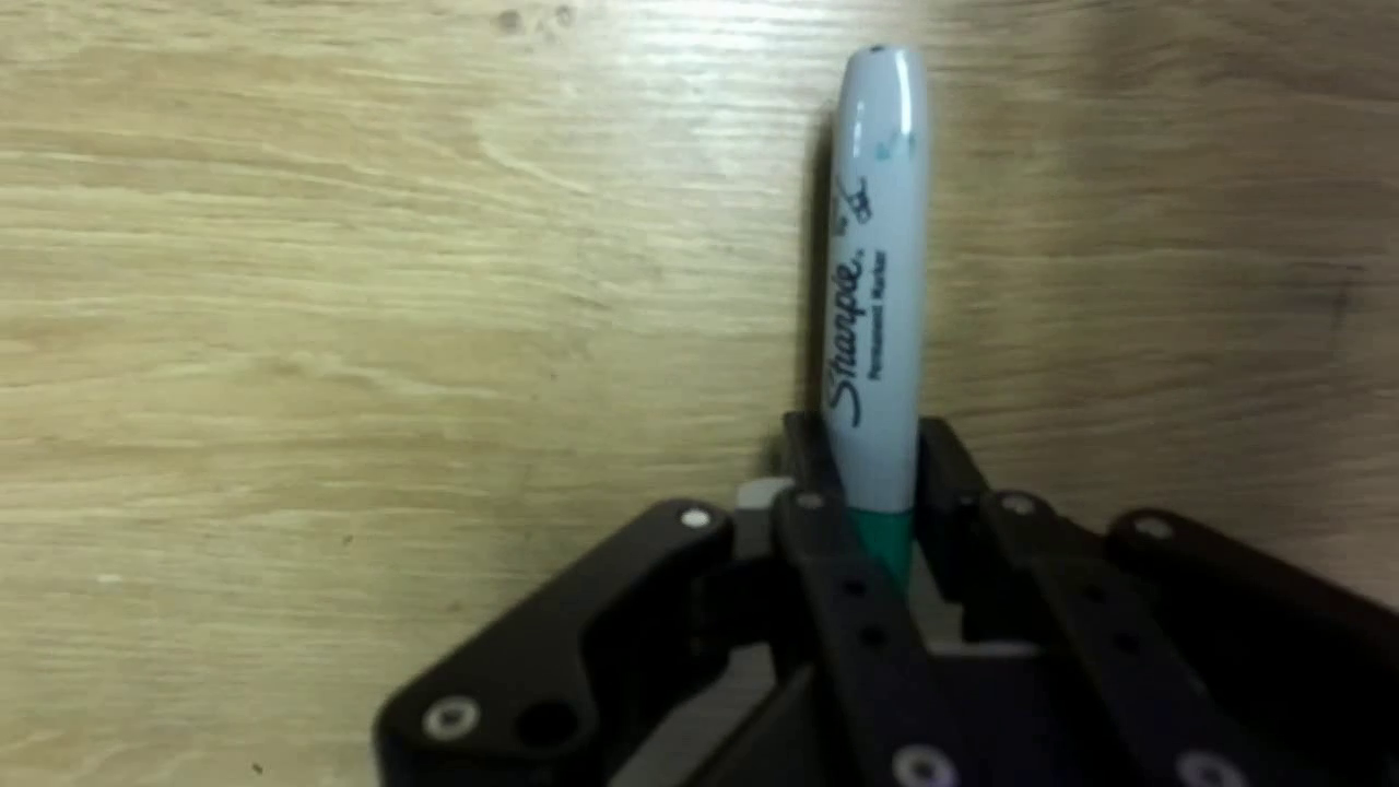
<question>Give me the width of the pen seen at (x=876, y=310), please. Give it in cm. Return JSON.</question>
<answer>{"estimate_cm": 2}</answer>
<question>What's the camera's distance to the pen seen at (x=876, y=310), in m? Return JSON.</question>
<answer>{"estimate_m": 0.15}</answer>
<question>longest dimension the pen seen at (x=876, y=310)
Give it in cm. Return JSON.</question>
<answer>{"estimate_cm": 9}</answer>
